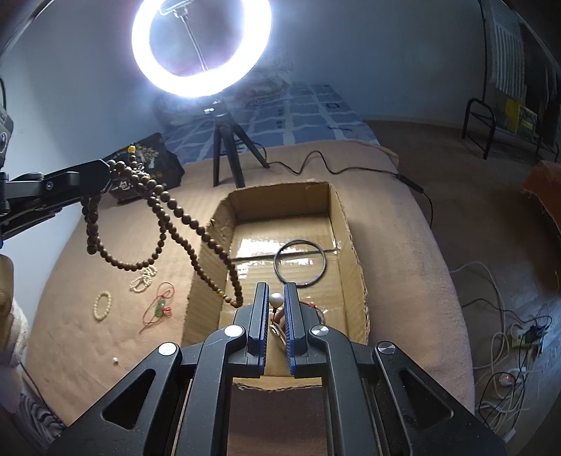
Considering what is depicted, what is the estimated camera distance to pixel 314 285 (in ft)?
0.862

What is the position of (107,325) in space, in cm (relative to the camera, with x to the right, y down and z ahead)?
(-29.4, 16.1, 26.5)

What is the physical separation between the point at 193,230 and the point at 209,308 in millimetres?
186

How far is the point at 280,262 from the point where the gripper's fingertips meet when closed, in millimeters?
165

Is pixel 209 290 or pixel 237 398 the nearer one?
pixel 237 398

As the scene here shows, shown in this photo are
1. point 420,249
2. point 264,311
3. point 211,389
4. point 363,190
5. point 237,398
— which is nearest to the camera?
point 211,389

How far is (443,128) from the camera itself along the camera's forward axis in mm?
1232

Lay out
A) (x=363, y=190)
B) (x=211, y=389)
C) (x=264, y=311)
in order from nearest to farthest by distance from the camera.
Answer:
(x=211, y=389) → (x=264, y=311) → (x=363, y=190)

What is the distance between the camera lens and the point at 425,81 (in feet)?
3.419

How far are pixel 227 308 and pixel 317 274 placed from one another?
0.123m

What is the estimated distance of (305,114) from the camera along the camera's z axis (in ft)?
2.479

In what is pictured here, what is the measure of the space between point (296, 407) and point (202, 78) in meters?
0.476

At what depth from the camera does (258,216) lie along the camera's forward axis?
0.353 meters

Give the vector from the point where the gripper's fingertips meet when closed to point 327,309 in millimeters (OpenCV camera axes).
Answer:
(59, 53, 107)

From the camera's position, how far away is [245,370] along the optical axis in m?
0.066

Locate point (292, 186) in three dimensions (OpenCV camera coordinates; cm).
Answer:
(2.5, -7.0, 31.4)

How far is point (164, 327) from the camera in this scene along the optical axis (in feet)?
0.841

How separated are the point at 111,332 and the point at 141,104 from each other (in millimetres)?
1114

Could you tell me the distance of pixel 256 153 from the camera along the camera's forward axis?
0.448 meters

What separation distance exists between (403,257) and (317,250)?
0.422 feet

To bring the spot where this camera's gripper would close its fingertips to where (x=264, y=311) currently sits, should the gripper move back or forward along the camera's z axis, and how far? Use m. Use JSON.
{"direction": "back", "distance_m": 0.035}

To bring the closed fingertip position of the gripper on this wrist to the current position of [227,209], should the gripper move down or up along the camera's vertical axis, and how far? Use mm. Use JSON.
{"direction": "up", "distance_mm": 73}

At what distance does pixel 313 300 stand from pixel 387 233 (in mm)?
159

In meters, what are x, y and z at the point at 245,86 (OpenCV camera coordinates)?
(-0.154, -0.738, 0.901)

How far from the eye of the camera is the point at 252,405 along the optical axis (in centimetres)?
17.8

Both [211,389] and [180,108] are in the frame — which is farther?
[180,108]
